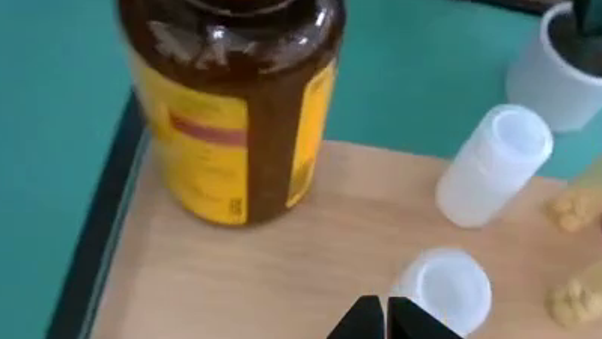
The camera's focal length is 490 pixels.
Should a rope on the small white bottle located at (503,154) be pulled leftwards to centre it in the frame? Yes
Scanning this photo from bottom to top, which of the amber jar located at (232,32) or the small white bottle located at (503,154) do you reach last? The amber jar
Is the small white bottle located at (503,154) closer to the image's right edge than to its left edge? Yes
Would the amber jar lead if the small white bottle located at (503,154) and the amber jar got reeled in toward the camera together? Yes
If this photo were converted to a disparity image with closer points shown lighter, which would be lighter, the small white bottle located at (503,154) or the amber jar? The amber jar
